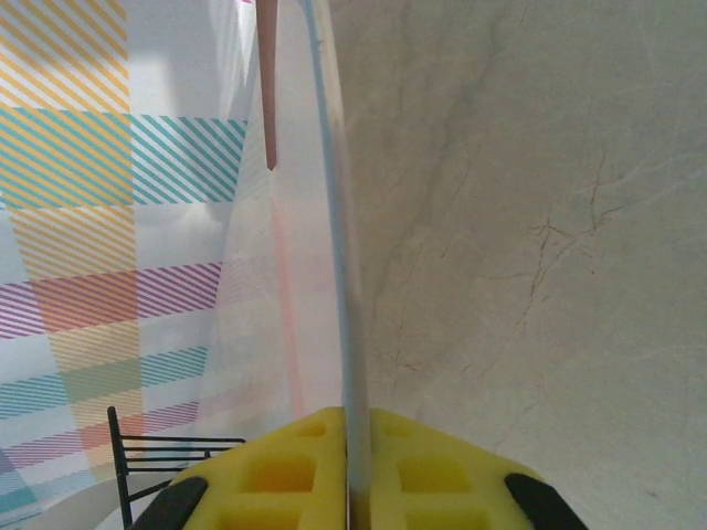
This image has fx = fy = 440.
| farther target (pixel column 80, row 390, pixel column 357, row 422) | Pixel column 80, row 390 |
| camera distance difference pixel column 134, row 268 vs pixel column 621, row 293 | 0.321 m |
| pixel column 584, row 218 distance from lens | 0.112 m |
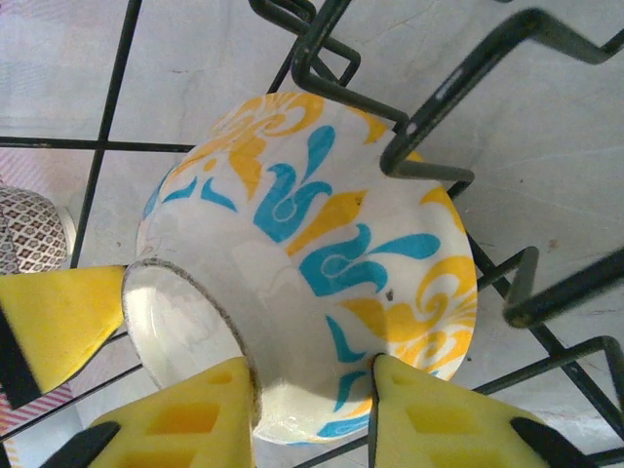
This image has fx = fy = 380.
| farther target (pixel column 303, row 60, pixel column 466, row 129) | Pixel column 466, row 129 |
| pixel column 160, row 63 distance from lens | 0.238 m |
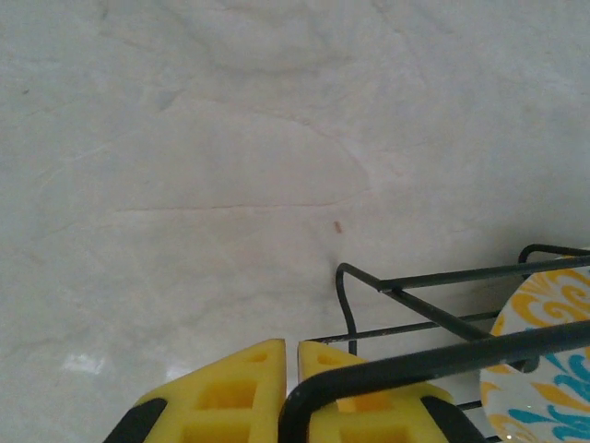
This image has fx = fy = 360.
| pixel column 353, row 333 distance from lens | 0.193 m |
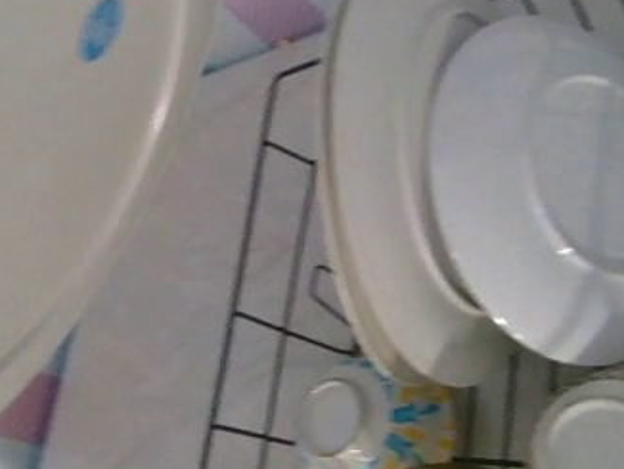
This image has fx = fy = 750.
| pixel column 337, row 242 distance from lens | 0.361 m |
